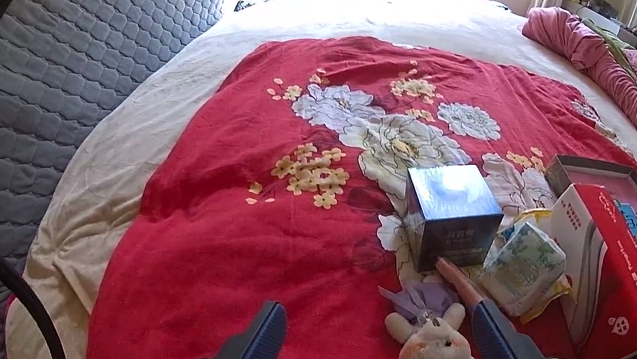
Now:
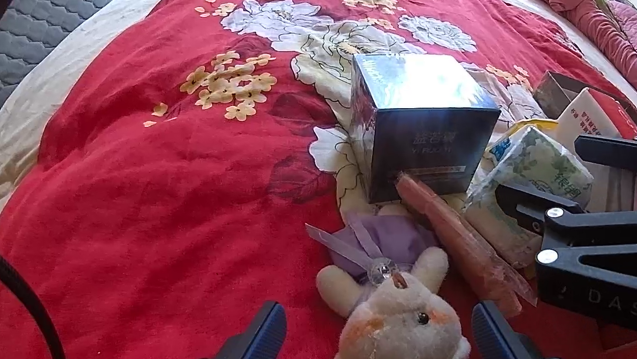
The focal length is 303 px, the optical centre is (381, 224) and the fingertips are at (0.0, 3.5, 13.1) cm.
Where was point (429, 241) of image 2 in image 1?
[455, 299]
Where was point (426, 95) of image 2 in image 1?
[456, 204]
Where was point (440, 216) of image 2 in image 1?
[462, 284]
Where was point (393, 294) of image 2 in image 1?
[432, 329]
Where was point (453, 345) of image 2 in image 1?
out of view
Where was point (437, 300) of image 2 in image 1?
[457, 334]
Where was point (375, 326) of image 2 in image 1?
[421, 346]
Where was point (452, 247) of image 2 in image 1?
[468, 303]
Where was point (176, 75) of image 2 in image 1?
[266, 160]
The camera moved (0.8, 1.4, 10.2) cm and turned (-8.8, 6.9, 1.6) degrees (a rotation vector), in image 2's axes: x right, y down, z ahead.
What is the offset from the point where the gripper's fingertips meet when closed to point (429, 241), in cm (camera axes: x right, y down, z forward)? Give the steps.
Same point in image 1: (455, 299)
Lens distortion: too large to triangulate
Estimated depth ~ 15.5 cm
Right of the camera = (x - centre x) * depth / focal length = (429 - 381) * 15.5 / 303 = 2.5 cm
Down from the camera = (y - centre y) * depth / focal length = (241 - 224) * 15.5 / 303 = 0.9 cm
Offset = (right, down, depth) - fingertips = (2.5, 0.9, 15.5) - (0.0, 3.5, 13.1) = (2.5, -2.6, 2.4) cm
If I closed now, would that point be between the fingertips? no
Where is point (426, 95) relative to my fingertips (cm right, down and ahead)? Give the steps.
Same point in image 1: (456, 204)
Lens distortion: too large to triangulate
Estimated depth ~ 15.2 cm
Right of the camera ~ 2.4 cm
Down from the camera ~ -7.0 cm
Offset = (right, down, depth) - fingertips = (2.4, -7.0, 15.2) - (0.0, 3.5, 13.1) = (2.4, -10.5, 2.1) cm
If I closed now, would that point be between the fingertips? no
